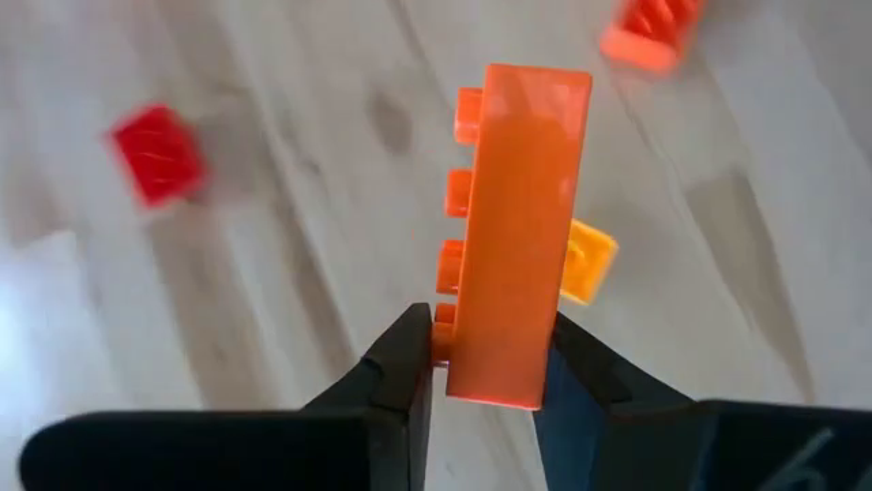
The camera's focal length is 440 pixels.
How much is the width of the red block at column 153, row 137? Around 3.6 cm.
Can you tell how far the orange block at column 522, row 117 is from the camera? Around 8.4 cm.
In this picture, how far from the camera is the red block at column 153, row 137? Around 22.9 cm.
